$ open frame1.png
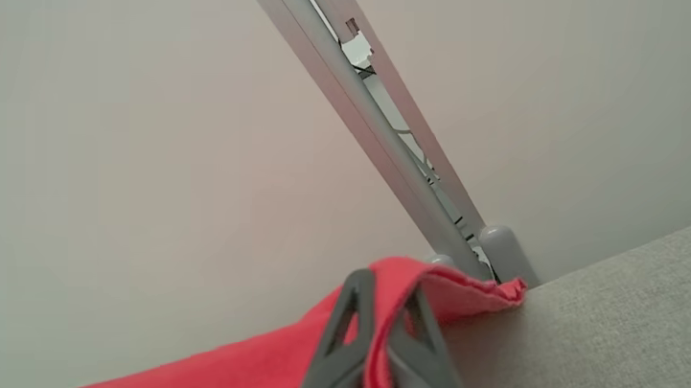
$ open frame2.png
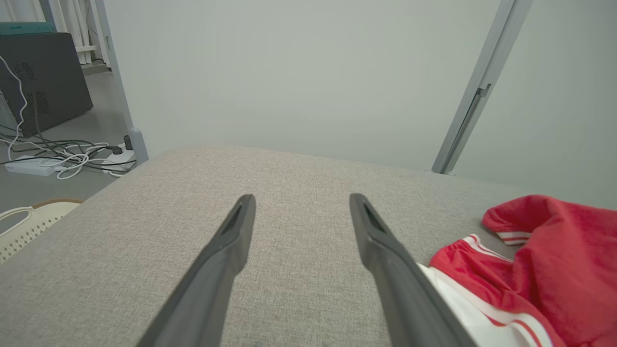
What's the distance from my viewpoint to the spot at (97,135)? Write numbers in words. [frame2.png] one hundred twenty-seven centimetres
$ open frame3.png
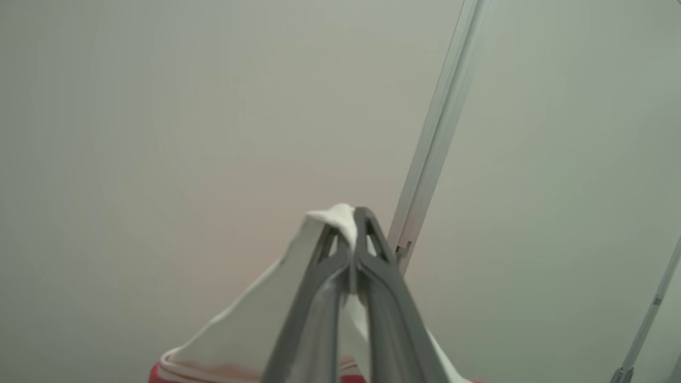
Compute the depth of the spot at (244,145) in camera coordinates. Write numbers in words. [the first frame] forty-five centimetres
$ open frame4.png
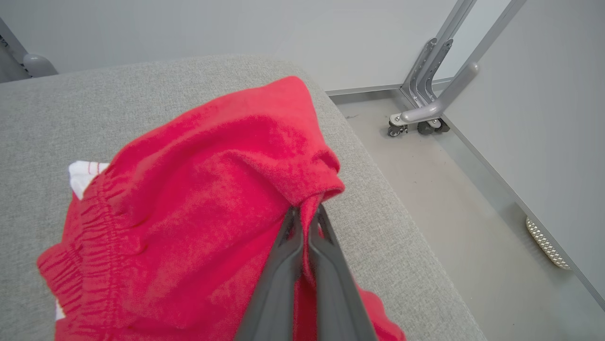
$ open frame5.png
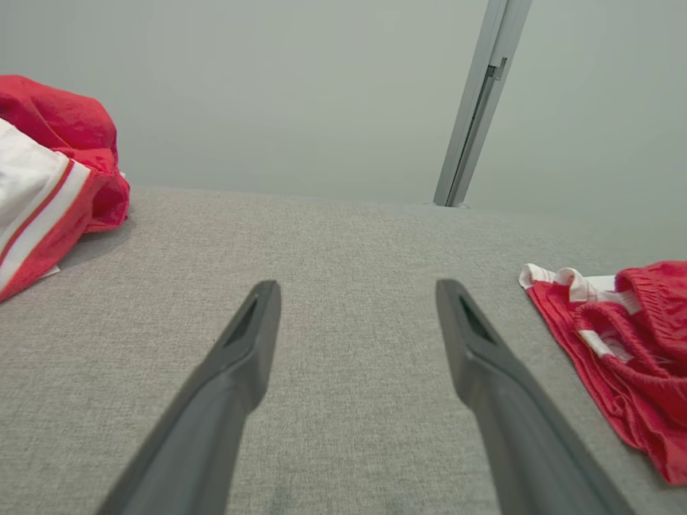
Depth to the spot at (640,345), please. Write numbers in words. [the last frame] twenty-one centimetres
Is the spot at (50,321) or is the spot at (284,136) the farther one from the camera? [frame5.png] the spot at (284,136)
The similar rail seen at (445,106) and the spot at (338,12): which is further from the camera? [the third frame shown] the similar rail seen at (445,106)
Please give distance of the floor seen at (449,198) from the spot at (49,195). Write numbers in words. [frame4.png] eighty-one centimetres
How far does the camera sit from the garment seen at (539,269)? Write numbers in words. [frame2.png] nineteen centimetres
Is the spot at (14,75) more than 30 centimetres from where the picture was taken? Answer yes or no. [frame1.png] yes
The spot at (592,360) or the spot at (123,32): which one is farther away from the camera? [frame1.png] the spot at (123,32)
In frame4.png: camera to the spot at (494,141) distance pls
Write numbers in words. sixty-two centimetres
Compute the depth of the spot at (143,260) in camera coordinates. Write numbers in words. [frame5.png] twenty-eight centimetres
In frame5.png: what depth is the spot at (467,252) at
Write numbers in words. thirty-four centimetres
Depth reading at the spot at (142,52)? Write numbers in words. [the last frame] fifty-eight centimetres
